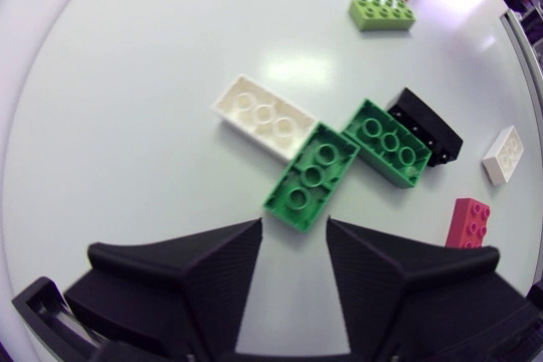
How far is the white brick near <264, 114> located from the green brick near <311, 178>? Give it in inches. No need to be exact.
2
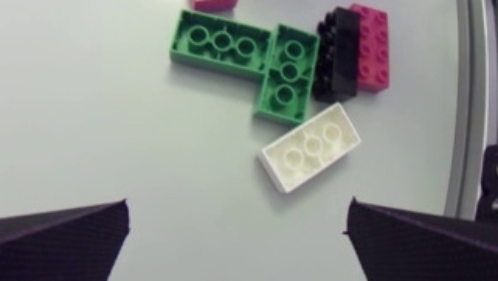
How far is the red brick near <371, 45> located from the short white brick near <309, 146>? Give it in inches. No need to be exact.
4
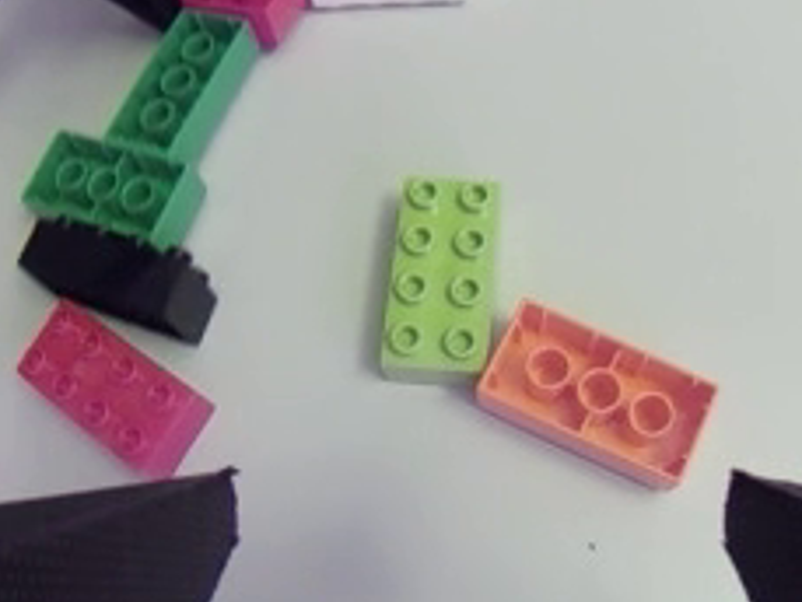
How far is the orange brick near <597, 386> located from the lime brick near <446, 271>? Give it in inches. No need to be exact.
2
